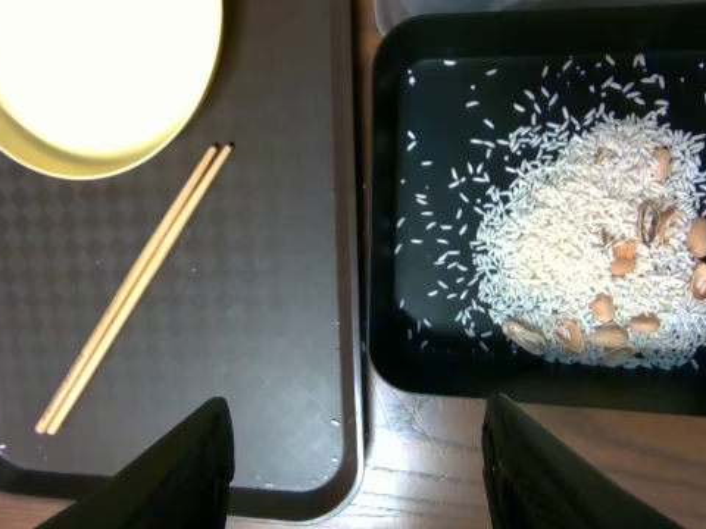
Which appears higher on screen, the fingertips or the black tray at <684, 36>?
the black tray at <684, 36>
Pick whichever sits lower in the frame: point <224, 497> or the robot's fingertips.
point <224, 497>
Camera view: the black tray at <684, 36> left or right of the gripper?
right
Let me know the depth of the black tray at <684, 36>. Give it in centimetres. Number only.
22.8
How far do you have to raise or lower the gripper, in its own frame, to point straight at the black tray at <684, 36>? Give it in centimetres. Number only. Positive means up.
+7.6
